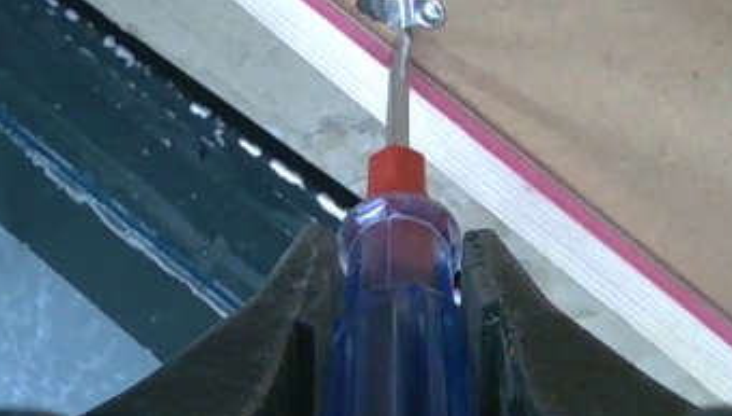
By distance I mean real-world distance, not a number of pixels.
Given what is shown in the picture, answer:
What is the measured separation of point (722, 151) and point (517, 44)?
0.051 m

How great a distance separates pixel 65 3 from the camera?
0.310 metres

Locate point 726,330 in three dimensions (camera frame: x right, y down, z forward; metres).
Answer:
(0.083, 0.028, 0.211)

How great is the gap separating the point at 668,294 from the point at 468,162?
0.056m

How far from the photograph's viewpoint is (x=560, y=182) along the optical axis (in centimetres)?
22.2

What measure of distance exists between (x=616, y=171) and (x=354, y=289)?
101 mm

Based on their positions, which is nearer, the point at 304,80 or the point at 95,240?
the point at 304,80

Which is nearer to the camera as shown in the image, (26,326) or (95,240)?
(95,240)

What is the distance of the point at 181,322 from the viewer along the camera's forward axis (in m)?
0.337

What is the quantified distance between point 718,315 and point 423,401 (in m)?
0.124

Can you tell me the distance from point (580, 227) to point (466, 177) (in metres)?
0.030

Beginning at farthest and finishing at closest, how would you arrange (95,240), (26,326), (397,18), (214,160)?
1. (26,326)
2. (95,240)
3. (214,160)
4. (397,18)

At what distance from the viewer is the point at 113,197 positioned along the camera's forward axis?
1.091 ft

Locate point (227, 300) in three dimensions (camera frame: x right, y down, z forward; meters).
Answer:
(-0.046, 0.031, 0.320)

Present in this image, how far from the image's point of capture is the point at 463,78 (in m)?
0.225

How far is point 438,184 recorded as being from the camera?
0.784 feet

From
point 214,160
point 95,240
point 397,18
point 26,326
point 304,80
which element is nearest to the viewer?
point 397,18

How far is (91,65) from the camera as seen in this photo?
0.313 meters

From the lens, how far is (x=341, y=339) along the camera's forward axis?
0.125 m

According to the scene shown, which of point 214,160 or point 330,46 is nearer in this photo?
point 330,46

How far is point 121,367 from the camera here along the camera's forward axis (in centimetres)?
37.3

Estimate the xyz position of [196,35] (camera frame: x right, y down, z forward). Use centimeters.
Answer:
(-5.1, -5.2, 28.3)

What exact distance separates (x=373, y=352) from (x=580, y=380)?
0.039 m
